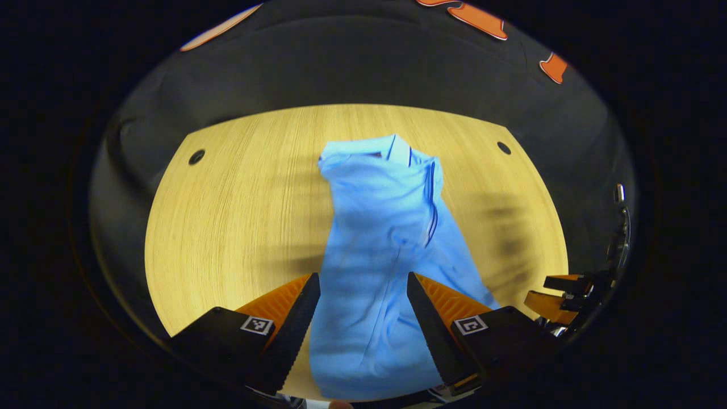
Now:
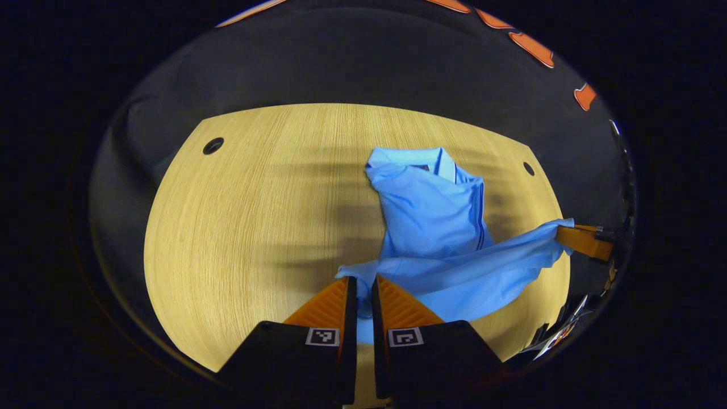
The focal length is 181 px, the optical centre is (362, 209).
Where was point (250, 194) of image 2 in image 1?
[225, 194]
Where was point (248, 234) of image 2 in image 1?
[223, 228]
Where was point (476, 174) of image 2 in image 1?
[434, 155]
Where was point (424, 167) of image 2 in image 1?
[376, 154]
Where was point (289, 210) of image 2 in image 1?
[255, 204]
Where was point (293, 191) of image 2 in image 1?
[259, 187]
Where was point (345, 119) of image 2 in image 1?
[307, 120]
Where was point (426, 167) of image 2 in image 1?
[378, 154]
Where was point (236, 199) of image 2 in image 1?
[214, 199]
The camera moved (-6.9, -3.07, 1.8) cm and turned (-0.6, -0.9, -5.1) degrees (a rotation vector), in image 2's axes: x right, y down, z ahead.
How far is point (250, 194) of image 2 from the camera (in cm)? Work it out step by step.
Match in image 1: (225, 194)
Lens distortion: too large to triangulate
Depth by eye ≈ 27.1 cm
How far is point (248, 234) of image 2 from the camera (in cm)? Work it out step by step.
Match in image 1: (223, 228)
Lens distortion: too large to triangulate
Depth by eye ≈ 24.1 cm
